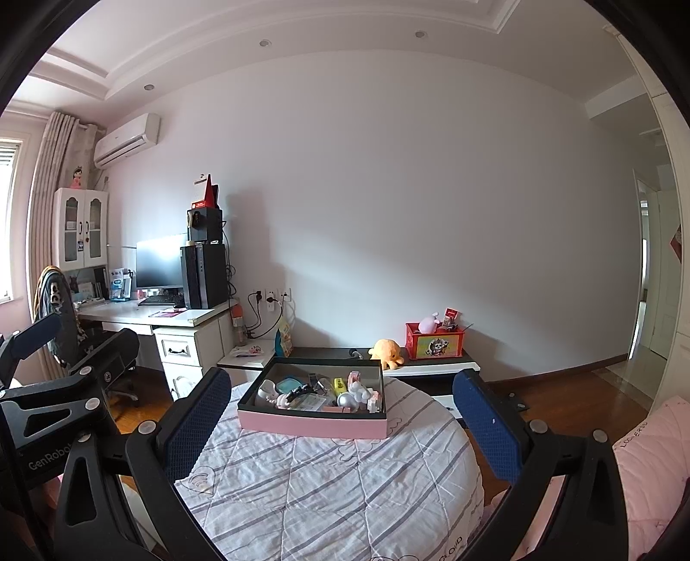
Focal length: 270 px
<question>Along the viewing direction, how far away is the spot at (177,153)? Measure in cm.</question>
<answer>Depth: 156.4 cm.</answer>
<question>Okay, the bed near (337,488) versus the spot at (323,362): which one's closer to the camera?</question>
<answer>The bed near (337,488), by the look of it.</answer>
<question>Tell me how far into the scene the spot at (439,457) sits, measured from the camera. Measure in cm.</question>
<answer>It's roughly 35.9 cm from the lens.</answer>
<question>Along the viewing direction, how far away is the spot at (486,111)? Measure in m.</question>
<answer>Around 1.383 m.</answer>
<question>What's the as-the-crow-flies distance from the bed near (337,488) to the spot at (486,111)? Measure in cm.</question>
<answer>approx 223.7 cm</answer>
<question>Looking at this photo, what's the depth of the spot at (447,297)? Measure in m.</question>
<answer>The camera is 1.610 m from the spot at (447,297).</answer>
